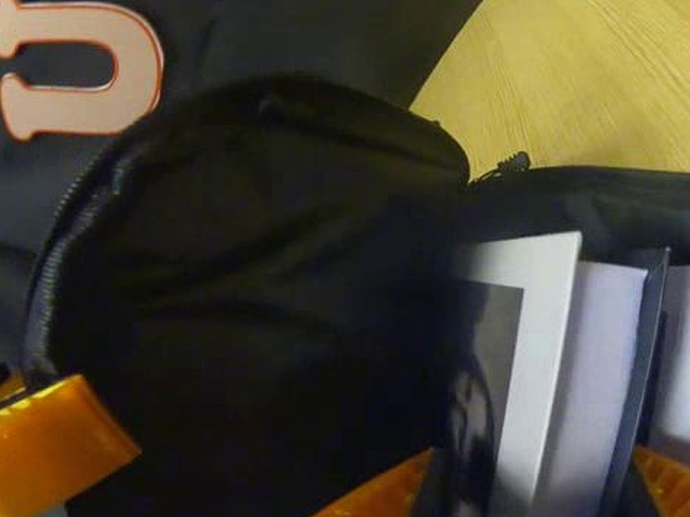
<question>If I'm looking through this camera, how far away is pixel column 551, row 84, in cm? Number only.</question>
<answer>30.7</answer>
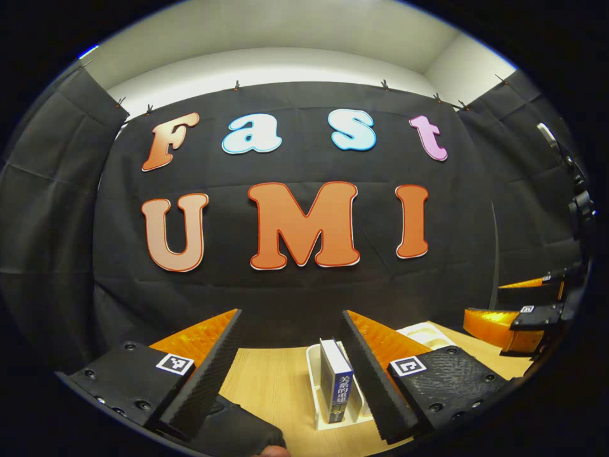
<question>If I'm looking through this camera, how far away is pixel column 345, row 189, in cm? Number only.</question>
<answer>70.5</answer>
